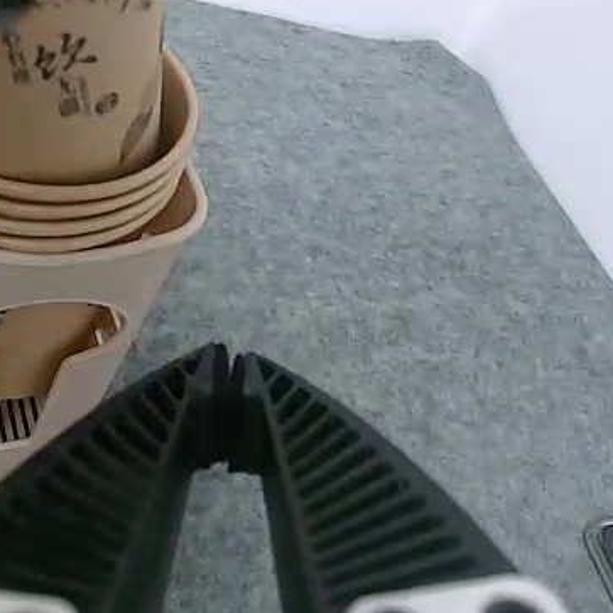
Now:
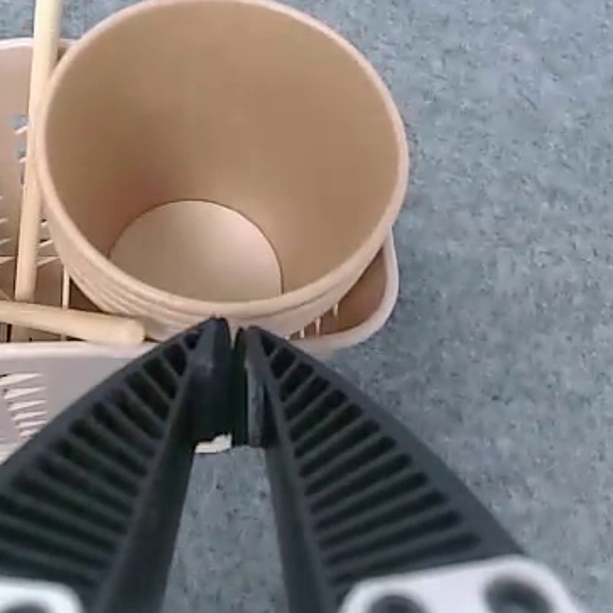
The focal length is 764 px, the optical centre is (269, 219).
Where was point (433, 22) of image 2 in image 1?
hidden
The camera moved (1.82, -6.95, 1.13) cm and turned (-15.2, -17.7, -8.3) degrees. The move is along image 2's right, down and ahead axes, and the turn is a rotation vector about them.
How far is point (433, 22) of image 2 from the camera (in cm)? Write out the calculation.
Same point in image 1: hidden, so can't triangulate
Depth ≈ 42.6 cm
